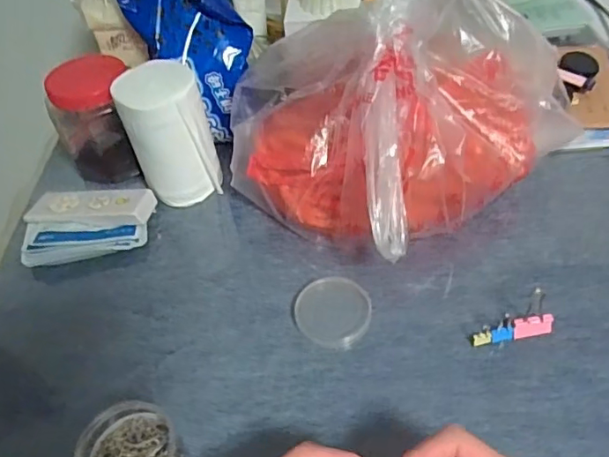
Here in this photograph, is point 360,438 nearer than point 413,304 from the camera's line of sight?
Yes

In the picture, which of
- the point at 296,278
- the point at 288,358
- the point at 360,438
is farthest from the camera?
the point at 296,278

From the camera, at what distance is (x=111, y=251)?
55.6cm

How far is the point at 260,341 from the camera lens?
47.2 centimetres

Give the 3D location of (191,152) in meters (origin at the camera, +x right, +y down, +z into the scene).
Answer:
(-0.119, -0.081, 0.566)

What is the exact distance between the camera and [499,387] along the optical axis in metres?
0.425

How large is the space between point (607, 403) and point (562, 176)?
0.267 meters

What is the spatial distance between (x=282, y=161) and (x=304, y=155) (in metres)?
0.024

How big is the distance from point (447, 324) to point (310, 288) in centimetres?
12.5

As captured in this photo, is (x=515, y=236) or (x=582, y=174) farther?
(x=582, y=174)

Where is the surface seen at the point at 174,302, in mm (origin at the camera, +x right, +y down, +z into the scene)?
(-123, 70, 509)

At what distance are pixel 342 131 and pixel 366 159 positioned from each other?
0.173ft

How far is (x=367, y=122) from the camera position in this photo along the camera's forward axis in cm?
45.5

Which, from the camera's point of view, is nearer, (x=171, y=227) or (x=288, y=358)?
(x=288, y=358)

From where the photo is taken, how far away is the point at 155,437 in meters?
0.398

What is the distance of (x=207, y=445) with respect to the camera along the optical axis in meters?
0.408

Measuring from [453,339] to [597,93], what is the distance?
39.6 centimetres

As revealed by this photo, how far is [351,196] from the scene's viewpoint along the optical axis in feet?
1.610

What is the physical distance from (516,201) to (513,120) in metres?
0.092

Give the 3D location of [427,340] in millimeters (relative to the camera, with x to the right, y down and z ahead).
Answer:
(106, 97, 458)

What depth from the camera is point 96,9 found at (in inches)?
23.89

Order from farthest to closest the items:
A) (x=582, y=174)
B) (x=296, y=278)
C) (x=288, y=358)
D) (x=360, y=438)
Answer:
(x=582, y=174), (x=296, y=278), (x=288, y=358), (x=360, y=438)

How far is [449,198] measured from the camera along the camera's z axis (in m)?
0.488
